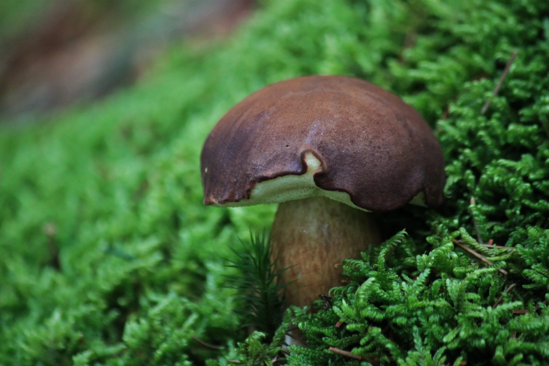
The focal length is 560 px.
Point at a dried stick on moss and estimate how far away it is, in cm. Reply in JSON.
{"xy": [499, 82], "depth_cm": 21.8}
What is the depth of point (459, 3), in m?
0.26
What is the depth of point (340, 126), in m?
0.16
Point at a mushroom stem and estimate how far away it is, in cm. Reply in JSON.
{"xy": [317, 244], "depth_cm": 18.2}
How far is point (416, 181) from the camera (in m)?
0.17
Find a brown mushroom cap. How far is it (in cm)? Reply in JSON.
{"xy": [329, 135], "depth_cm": 15.8}
